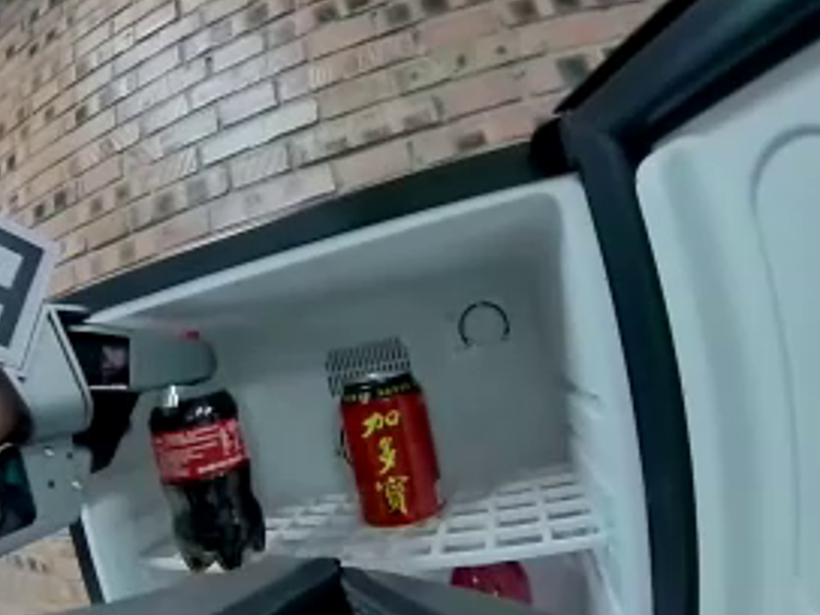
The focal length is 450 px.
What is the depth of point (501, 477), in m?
0.382
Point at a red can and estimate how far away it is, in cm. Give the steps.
Position in the image: (393, 444)
Edge pixels: (345, 456), (431, 441)
Size in pixels = √((431 − 345)² + (456 − 441)²) = 87 px
Physical size ≈ 6.3 cm
Depth = focal length × physical size ÷ size in pixels = 450 × 6.3 ÷ 87 = 32.6 cm
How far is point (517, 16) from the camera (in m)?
0.587
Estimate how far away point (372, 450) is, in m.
0.317
